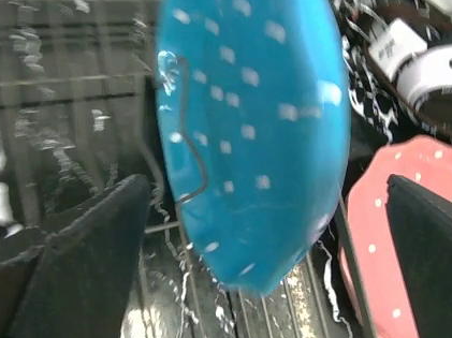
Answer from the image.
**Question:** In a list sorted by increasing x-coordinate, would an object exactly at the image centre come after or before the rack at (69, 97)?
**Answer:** after

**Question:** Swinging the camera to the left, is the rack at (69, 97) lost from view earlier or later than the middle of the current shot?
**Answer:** later

